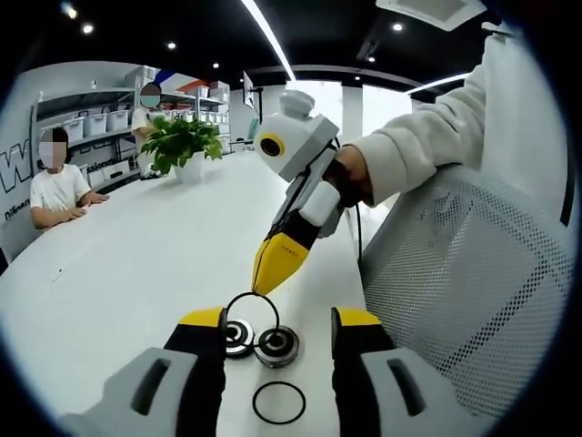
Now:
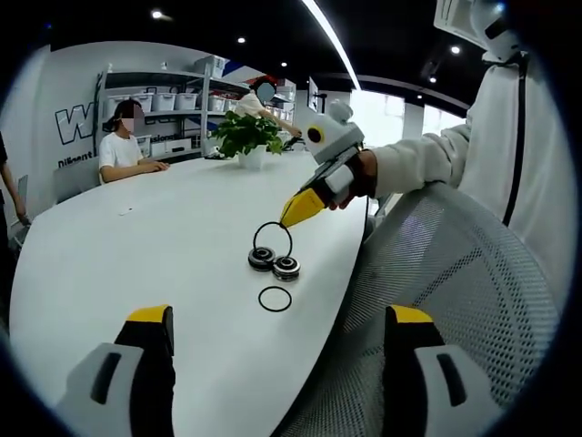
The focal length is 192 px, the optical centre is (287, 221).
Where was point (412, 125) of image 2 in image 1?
[352, 106]
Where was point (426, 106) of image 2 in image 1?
[365, 87]
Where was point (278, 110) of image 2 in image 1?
[213, 114]
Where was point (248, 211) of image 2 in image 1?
[193, 247]
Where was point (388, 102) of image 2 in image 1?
[325, 88]
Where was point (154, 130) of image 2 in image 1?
[90, 158]
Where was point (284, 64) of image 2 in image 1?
[215, 65]
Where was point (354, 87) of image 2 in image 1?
[288, 79]
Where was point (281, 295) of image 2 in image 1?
[286, 394]
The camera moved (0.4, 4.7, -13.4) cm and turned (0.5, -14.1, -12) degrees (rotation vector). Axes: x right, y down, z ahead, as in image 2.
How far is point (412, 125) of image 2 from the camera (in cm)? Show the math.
In image 1: (352, 106)
Lens distortion: too large to triangulate
Depth ≈ 396.7 cm
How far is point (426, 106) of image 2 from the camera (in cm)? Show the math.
In image 1: (365, 87)
Lens distortion: too large to triangulate
Depth ≈ 350.1 cm
